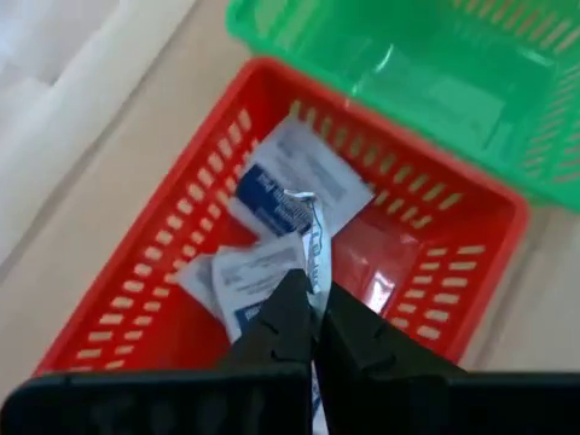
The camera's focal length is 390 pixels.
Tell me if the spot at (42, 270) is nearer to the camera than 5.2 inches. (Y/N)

N

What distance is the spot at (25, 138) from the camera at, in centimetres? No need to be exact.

About 20 centimetres

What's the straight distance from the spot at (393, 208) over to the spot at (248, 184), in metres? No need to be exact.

About 0.07 metres

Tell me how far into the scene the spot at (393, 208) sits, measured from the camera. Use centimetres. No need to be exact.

About 18 centimetres

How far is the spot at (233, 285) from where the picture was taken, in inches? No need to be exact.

About 6 inches

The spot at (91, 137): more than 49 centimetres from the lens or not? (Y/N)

N

